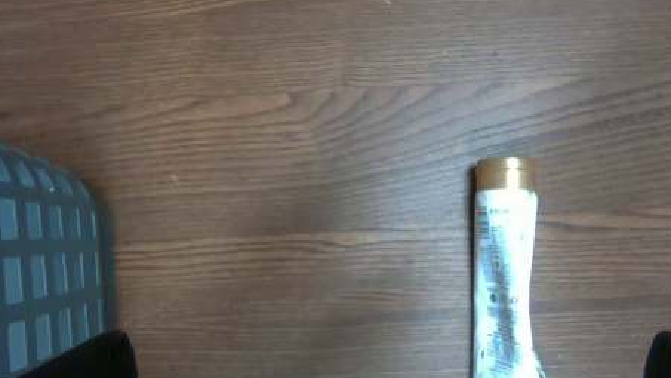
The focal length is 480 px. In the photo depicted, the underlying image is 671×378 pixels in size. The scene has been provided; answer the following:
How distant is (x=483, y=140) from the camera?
408 mm

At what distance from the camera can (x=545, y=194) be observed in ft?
1.306

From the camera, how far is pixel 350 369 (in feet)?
1.326

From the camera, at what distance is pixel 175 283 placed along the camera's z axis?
427mm

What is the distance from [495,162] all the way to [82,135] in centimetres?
36.0

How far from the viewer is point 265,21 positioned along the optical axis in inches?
17.31

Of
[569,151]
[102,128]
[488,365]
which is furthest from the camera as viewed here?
[102,128]

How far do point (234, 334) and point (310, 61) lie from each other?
24.5 centimetres

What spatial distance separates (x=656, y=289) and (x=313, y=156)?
12.41 inches

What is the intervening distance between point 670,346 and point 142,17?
477 millimetres

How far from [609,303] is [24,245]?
0.428m

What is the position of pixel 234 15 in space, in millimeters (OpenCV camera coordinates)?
(-90, -156, 444)

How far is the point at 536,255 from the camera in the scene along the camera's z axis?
0.395 m

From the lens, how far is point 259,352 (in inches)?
16.30

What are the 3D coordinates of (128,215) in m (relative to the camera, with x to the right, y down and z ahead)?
(-0.179, 0.023, 0.437)

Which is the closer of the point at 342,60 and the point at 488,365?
the point at 488,365

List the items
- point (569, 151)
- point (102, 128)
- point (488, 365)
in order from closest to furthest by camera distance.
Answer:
point (488, 365) → point (569, 151) → point (102, 128)

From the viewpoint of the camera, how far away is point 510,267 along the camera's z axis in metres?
0.354

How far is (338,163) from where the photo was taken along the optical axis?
42.0 cm

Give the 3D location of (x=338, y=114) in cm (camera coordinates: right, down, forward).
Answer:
(0.4, -6.5, 42.4)

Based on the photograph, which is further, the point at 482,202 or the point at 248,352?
the point at 248,352

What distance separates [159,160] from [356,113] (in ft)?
0.584

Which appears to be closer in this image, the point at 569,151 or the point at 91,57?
the point at 569,151
